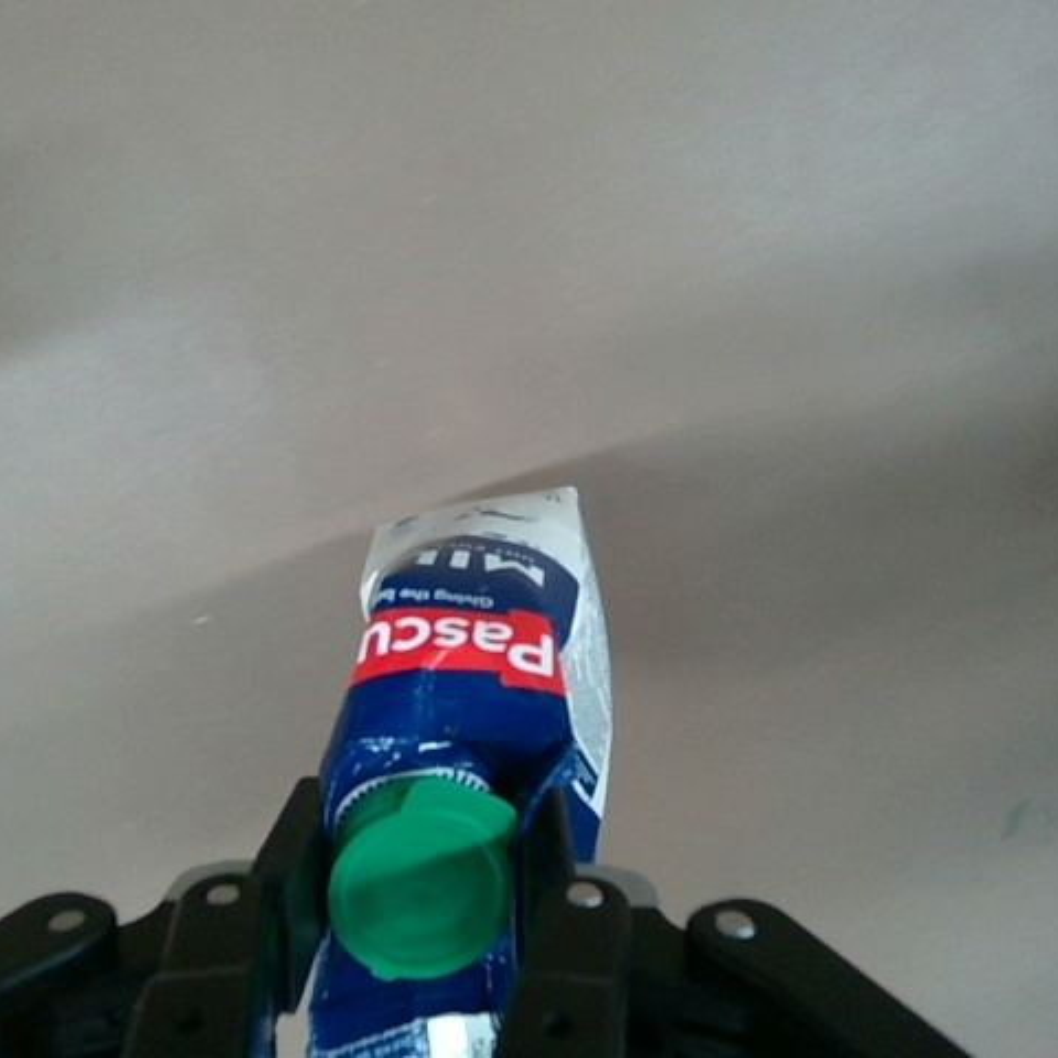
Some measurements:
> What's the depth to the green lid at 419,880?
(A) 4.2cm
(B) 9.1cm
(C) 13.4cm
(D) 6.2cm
C
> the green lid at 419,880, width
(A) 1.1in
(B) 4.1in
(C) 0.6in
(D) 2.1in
A
